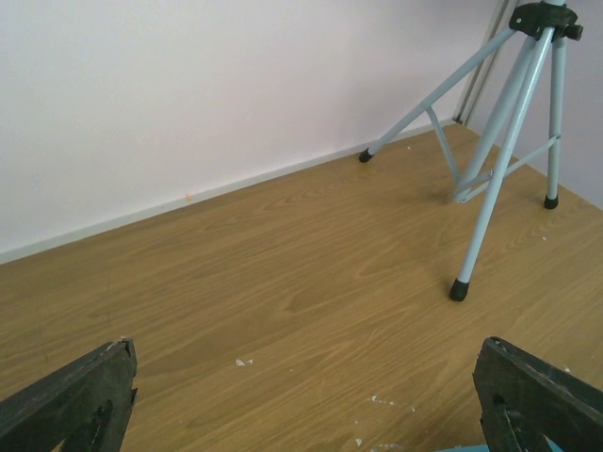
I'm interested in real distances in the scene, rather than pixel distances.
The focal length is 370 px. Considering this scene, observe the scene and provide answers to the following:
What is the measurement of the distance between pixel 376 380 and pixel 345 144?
44.6 centimetres

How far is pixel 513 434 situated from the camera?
79mm

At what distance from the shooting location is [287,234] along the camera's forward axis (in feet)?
1.702

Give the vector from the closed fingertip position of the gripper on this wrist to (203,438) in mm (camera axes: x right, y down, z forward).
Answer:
(-88, 154, 236)

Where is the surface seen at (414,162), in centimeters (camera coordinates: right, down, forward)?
(20.7, -12.3, 67.1)

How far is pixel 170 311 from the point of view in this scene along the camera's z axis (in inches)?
16.52

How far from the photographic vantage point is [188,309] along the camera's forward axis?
424mm

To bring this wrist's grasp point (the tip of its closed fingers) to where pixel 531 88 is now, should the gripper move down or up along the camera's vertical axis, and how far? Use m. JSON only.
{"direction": "up", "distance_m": 0.184}

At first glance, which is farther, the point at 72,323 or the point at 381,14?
the point at 381,14

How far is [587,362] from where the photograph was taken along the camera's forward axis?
41.4 cm

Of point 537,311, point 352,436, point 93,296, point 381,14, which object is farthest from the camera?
point 381,14

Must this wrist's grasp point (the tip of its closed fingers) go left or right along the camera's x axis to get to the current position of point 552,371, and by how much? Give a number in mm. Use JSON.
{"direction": "right", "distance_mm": 48}

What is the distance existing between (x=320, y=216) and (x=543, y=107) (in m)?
0.494

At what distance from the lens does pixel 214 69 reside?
1.541 ft

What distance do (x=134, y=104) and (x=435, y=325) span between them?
0.446 m

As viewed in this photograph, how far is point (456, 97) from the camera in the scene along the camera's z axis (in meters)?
0.797

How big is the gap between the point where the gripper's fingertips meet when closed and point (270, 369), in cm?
30.8

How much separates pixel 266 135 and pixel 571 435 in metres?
0.560

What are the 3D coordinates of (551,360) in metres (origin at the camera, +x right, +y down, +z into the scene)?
(0.284, 0.147, 0.412)

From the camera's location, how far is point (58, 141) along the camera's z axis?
1.382 feet

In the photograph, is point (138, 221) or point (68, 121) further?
point (138, 221)

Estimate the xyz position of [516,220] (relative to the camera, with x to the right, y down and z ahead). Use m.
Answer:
(0.342, -0.014, 0.579)

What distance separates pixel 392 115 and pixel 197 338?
0.548 meters

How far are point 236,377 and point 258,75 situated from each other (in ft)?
1.270

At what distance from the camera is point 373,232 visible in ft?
1.761

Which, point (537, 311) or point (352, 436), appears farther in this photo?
point (537, 311)

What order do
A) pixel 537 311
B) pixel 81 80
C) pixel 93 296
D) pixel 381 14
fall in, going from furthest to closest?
pixel 381 14 → pixel 537 311 → pixel 93 296 → pixel 81 80
